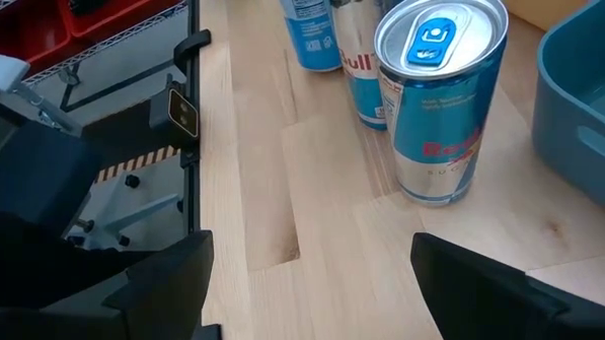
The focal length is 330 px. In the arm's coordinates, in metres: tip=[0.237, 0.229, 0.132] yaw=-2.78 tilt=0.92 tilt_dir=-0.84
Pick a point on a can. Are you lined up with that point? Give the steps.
Can: pixel (440, 37)
Spot straight below the gripper: (384, 299)
Offset right in the image ≈ 0.056 m
Offset up in the image ≈ 0.086 m
Image right, in the arm's axes = (cos(yaw), sin(yaw)) = (cos(-2.78), sin(-2.78)) = (-0.935, -0.354)
Image up, in the arm's axes = (-sin(yaw), cos(yaw)) = (0.354, -0.935)
Move = offset right * image right + offset up * image up = 0.056 * (-0.935, -0.354) + 0.086 * (0.354, -0.935) = (-0.022, -0.100) m
New position = tip + move = (0.237, 0.229) + (-0.022, -0.100) = (0.215, 0.129) m
Length of the move = sqrt((-0.022)^2 + (-0.100)^2) = 0.102 m
Lined up (within 0.02 m)? 0.102 >= 0.02, so no
